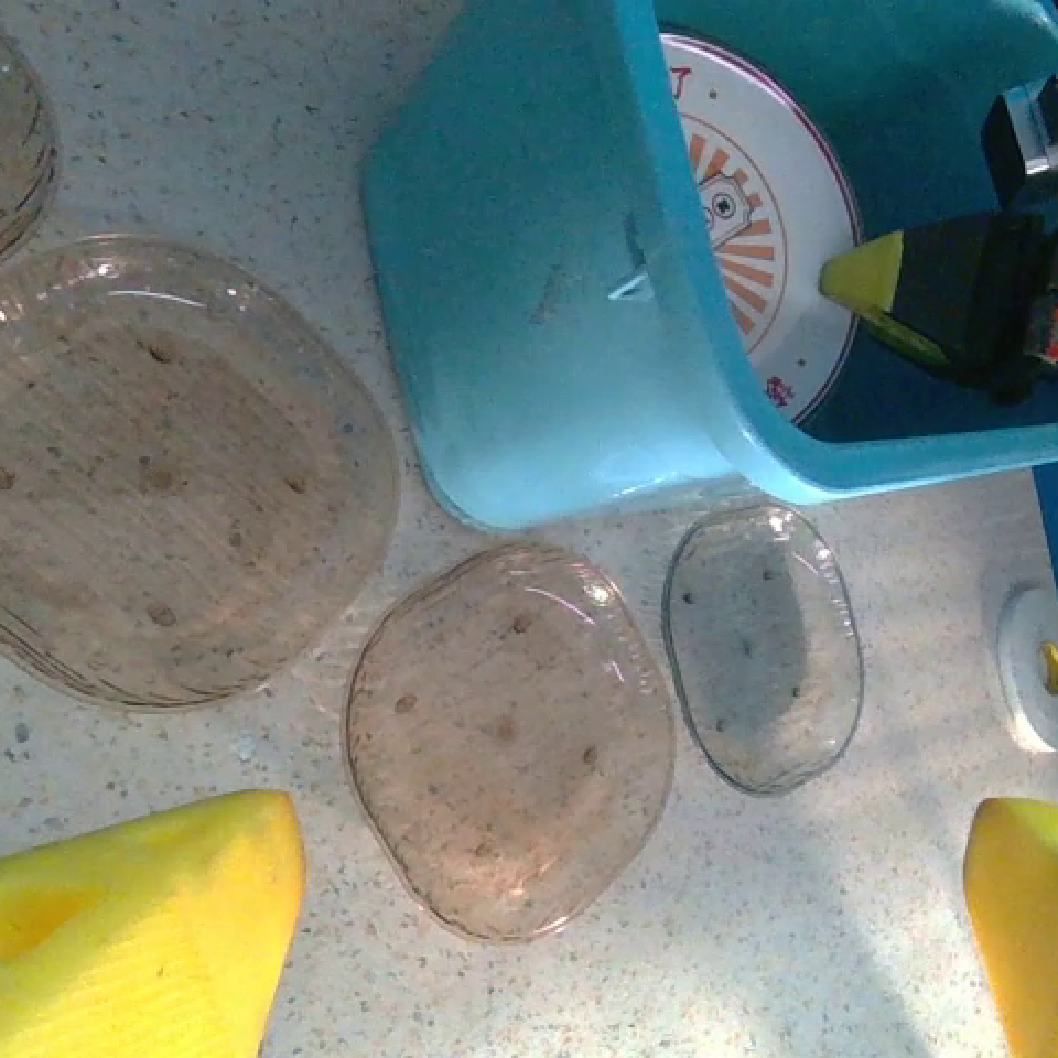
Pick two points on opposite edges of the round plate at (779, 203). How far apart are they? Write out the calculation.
True span ≈ 14.2 cm
Edges: (737, 57), (829, 386)
Span in pixels = √((829 - 737)² + (386 - 57)²) = 342 px
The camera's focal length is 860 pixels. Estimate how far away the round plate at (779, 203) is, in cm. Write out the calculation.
Distance from the camera = focal length × true span / span in pixels = 860 × 14.2 / 342 = 35.7 cm
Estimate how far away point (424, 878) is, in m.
0.319
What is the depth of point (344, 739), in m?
0.305
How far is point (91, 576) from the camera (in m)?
0.268
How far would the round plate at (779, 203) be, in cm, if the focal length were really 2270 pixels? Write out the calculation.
Distance from the camera = focal length × true span / span in pixels = 2270 × 14.2 / 342 = 94.3 cm
